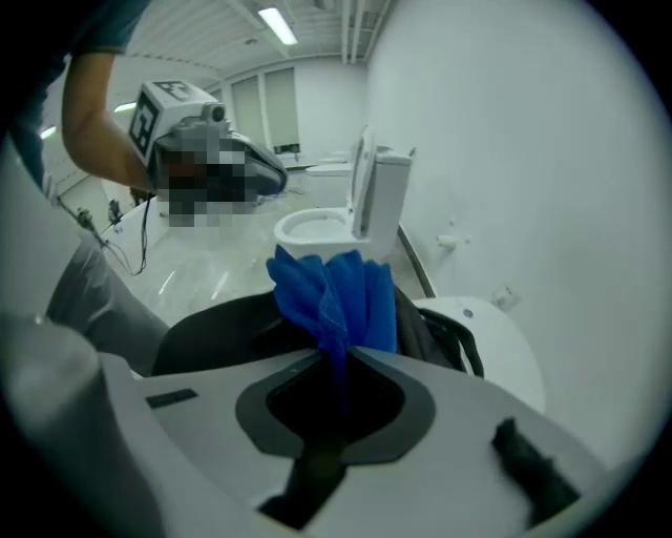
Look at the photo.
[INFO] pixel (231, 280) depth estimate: 1081 millimetres
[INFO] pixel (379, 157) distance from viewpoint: 426 millimetres
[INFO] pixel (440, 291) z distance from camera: 774 millimetres
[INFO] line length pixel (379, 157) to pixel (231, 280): 1236 millimetres
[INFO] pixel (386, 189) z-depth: 501 millimetres
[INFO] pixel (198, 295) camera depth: 968 millimetres
